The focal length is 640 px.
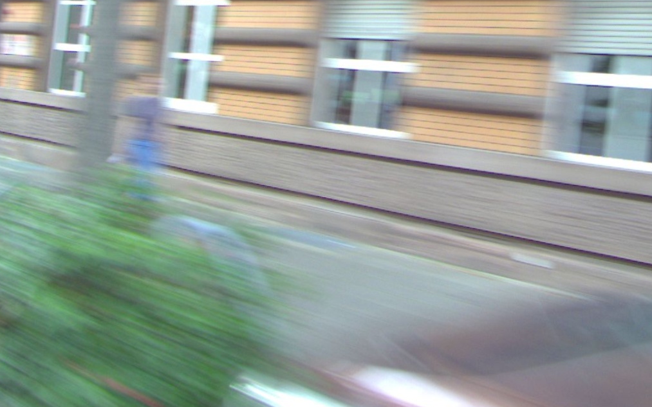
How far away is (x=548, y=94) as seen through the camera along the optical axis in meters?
6.05

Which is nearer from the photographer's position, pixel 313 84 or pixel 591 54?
pixel 591 54

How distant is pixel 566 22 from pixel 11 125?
10.2m

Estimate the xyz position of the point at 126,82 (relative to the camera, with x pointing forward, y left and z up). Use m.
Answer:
(4.30, 1.27, 0.76)

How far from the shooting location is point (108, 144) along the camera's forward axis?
4.26 metres

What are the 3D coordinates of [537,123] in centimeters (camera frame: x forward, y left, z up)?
(602, -209, 75)

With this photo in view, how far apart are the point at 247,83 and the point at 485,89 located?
3405mm

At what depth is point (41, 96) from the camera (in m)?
11.7

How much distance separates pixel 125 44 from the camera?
4208mm

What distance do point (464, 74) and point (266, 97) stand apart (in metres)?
2.90

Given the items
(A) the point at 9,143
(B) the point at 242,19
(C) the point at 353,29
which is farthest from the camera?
(A) the point at 9,143

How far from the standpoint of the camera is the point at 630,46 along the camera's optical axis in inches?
226

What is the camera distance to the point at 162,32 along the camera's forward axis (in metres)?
10.1

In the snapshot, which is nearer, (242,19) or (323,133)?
(323,133)

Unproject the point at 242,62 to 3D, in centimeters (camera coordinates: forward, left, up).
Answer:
(864, 110, 183)

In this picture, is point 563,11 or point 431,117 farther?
point 431,117

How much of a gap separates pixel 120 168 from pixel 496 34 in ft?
12.7

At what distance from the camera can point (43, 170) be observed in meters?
11.5

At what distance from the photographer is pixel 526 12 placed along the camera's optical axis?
6063 millimetres

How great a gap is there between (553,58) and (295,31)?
3449 mm

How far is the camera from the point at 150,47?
1006 centimetres

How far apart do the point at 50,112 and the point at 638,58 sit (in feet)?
31.9

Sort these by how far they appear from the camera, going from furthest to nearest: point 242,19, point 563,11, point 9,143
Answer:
point 9,143
point 242,19
point 563,11
